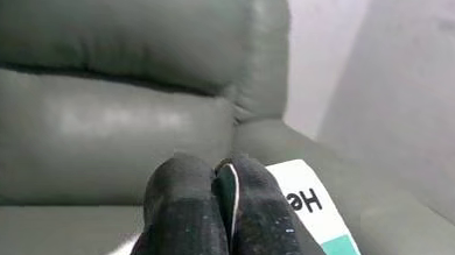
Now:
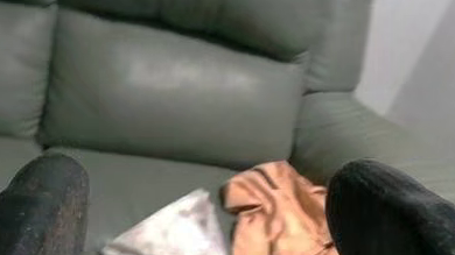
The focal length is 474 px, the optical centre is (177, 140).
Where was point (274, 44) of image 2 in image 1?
[201, 81]
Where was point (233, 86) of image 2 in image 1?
[166, 126]
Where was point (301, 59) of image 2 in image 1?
[228, 92]
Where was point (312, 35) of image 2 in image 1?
[235, 68]
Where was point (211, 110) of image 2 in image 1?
[146, 151]
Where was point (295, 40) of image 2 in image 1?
[220, 74]
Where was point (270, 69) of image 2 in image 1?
[199, 105]
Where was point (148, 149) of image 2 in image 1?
[88, 197]
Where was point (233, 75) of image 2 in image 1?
[165, 115]
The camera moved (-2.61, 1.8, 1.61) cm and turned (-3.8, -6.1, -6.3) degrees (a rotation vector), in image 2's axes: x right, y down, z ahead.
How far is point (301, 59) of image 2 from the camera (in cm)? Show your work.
In image 1: (228, 92)
Lens distortion: small
Without the rotation = (228, 92) rotated by (3.8, 6.1, 6.3) degrees = (287, 68)
Parallax in x = 287 - 301 = -14 px
Pixels from centre = 287 - 177 = 110 px
Depth = (focal length * move right - pixels from centre * move ahead) / parallax = (474 * (-2.61) - 110 * 1.61) / (-14) = (-1237.14 - 177.1) / (-14) = -1414.24 / (-14) = 101.0 cm
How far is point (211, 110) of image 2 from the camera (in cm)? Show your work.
In image 1: (146, 151)
Lens distortion: small
Without the rotation = (146, 151) rotated by (3.8, 6.1, 6.3) degrees = (197, 119)
Parallax in x = 197 - 211 = -14 px
Pixels from centre = 197 - 177 = 20 px
Depth = (focal length * move right - pixels from centre * move ahead) / parallax = (474 * (-2.61) - 20 * 1.61) / (-14) = (-1237.14 - 32.2) / (-14) = -1269.34 / (-14) = 90.7 cm
